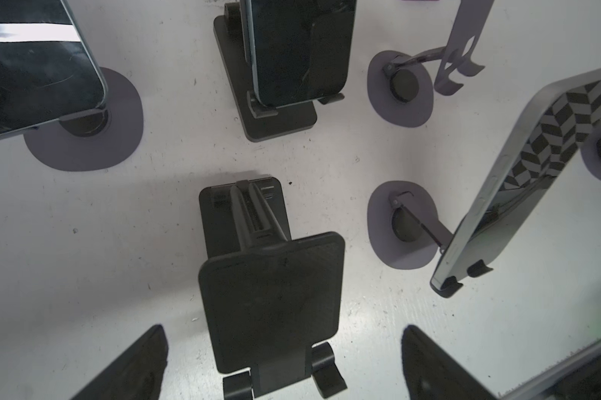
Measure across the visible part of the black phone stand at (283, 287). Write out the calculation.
Actual size ≈ 6.9 cm
Endpoints: (200, 289), (341, 287)
Size in the image = √((341 − 200)² + (289 − 287)²) = 141 px
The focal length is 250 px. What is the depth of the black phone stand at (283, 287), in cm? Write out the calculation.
Depth = focal length × actual size ÷ size in the image = 250 × 6.9 ÷ 141 = 12.2 cm
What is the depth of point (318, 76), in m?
0.187
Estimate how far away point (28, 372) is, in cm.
17.1
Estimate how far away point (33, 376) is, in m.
0.171
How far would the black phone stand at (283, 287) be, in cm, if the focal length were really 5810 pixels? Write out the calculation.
Depth = focal length × actual size ÷ size in the image = 5810 × 6.9 ÷ 141 = 284.3 cm
